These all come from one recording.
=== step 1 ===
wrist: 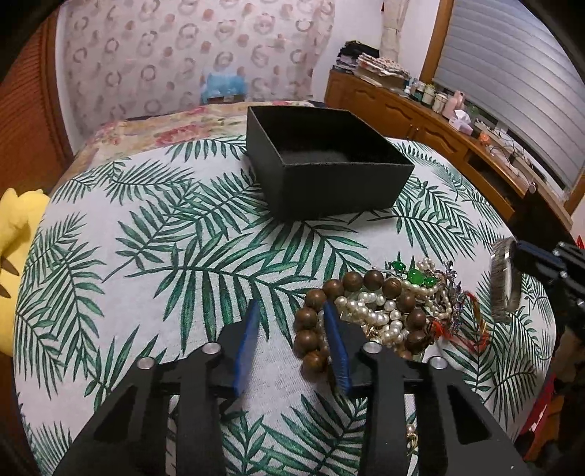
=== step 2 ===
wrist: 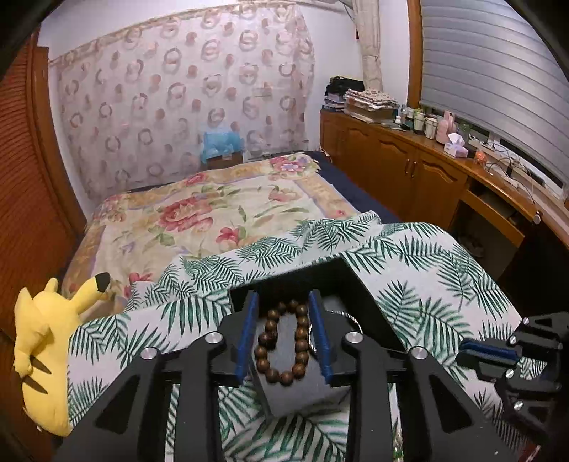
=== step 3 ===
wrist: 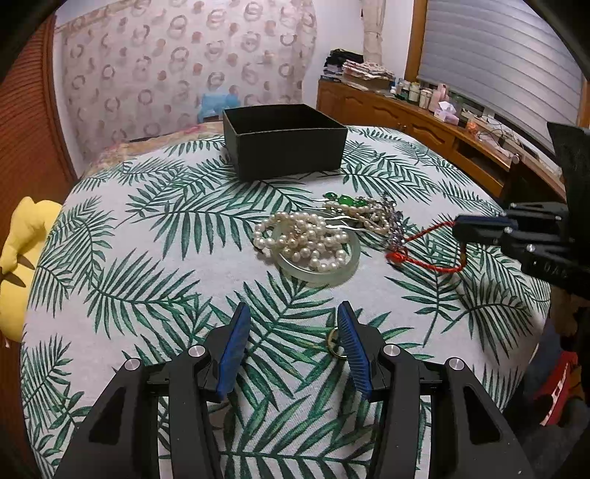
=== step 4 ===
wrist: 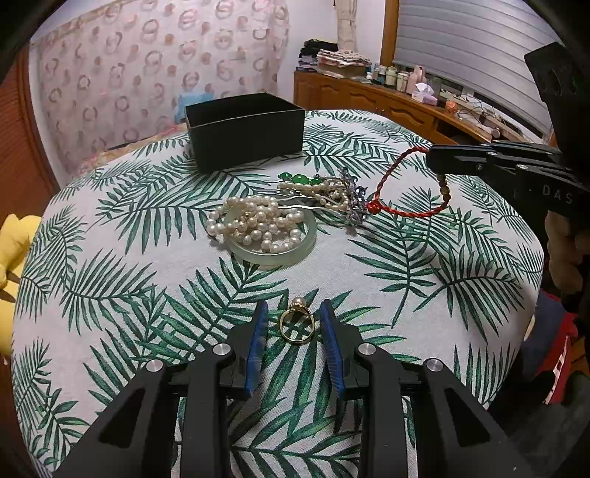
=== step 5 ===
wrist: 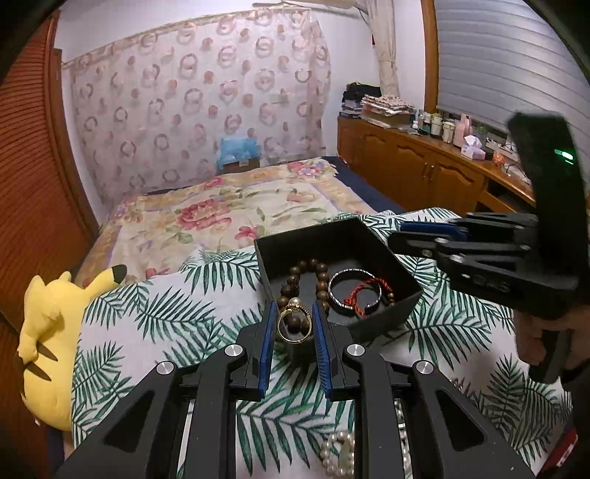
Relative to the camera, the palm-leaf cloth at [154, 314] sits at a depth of 0.231 meters.
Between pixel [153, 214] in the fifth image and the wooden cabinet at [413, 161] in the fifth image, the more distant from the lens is the wooden cabinet at [413, 161] in the fifth image.
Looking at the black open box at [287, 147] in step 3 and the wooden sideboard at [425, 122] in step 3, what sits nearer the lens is the black open box.
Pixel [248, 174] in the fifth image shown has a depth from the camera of 1.262 meters.
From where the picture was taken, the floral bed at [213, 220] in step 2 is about 0.876 meters away.
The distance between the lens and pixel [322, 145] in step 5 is 1.996 meters.
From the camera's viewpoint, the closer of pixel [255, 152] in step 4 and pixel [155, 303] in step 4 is pixel [155, 303] in step 4.
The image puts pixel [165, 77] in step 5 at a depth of 1.188 meters.
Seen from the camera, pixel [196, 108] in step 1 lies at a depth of 1.040 meters.
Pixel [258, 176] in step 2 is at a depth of 1.167 meters.
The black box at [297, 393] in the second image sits 0.176 meters from the camera.
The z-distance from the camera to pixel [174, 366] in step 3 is 0.065 meters.
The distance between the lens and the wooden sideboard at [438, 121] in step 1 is 0.955 meters.
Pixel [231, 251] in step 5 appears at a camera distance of 0.767 meters.
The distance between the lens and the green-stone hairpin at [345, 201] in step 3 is 0.192 meters.
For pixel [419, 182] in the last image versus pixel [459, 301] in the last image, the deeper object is pixel [419, 182] in the last image.
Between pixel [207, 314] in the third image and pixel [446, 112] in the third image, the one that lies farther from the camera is pixel [446, 112] in the third image.
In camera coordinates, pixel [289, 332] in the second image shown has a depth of 0.228 meters.
